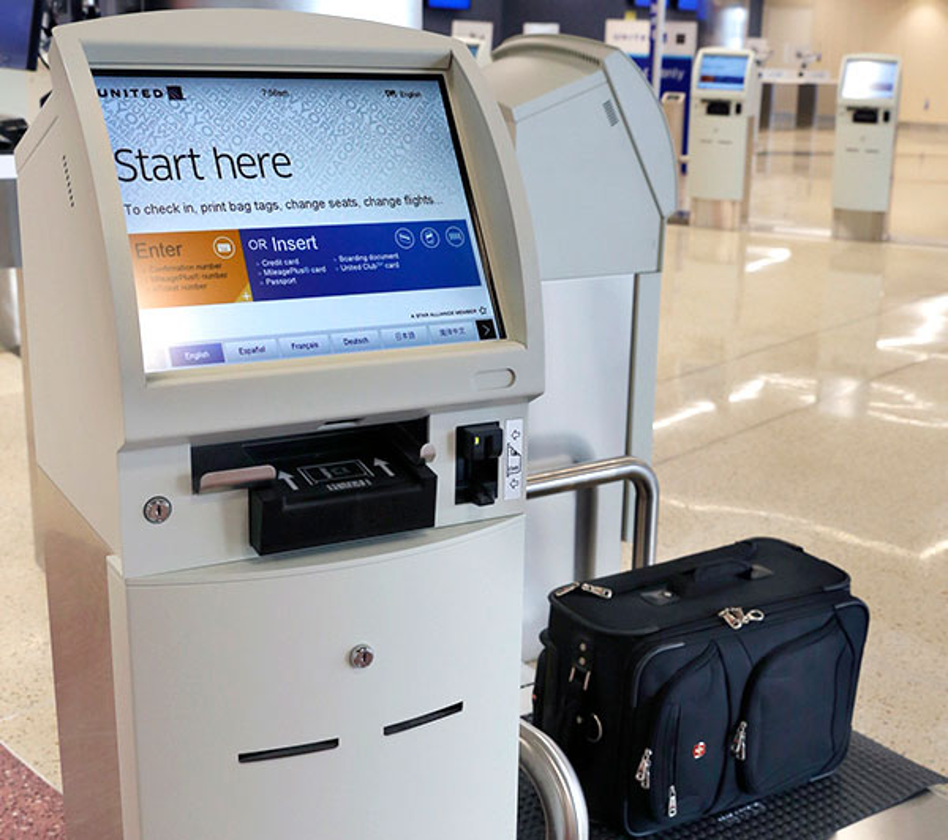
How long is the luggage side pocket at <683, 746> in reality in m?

Approximately 0.26m.

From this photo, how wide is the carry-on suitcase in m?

Approximately 0.44m.

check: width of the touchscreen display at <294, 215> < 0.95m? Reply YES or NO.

YES.

